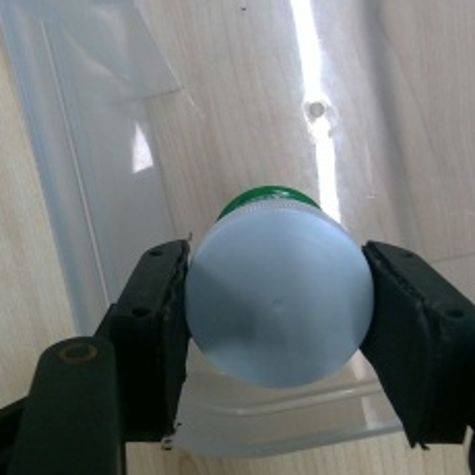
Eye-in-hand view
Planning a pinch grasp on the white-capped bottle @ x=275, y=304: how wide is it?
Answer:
about 3.8 cm
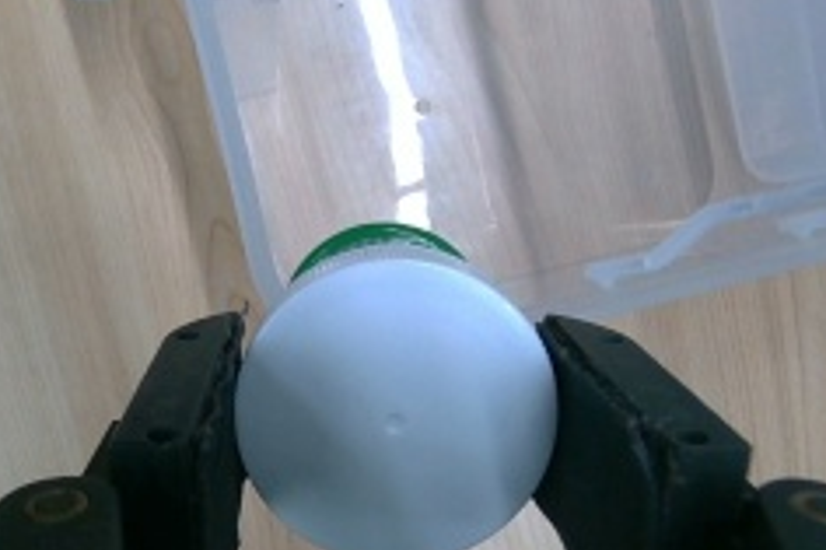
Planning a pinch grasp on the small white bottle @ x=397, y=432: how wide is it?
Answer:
about 3.8 cm
